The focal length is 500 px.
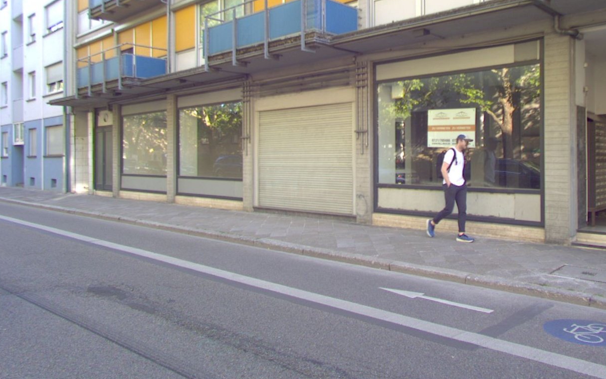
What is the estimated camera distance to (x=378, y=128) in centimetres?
1029

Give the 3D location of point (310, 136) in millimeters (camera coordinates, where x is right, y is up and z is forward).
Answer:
(191, 1209, 11696)

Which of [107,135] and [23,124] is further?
[23,124]

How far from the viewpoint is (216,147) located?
2193 cm

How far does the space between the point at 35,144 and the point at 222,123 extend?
414 inches

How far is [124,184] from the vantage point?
18864 millimetres

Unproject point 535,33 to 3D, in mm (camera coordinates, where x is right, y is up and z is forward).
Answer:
(3823, 2484, 7705)

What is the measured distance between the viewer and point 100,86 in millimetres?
16614

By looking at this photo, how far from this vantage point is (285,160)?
12.4 metres

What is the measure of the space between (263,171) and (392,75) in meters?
4.65

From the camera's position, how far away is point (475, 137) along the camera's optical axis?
28.5 ft

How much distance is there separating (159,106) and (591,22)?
13.3m

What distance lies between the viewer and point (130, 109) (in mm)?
18484

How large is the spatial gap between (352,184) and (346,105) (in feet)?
5.55

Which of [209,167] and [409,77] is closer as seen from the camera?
[409,77]

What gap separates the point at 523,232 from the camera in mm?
8059

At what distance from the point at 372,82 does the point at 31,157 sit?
73.0 feet

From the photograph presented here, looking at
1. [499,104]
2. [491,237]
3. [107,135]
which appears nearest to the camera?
[491,237]

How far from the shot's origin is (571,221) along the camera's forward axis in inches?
293

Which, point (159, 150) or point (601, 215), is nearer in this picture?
point (601, 215)

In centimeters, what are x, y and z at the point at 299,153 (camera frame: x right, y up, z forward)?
(-8, 84, 1206)

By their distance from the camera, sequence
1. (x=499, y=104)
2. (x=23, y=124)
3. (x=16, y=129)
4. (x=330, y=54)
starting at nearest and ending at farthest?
(x=330, y=54)
(x=499, y=104)
(x=23, y=124)
(x=16, y=129)

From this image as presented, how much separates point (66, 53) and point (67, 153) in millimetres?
4222
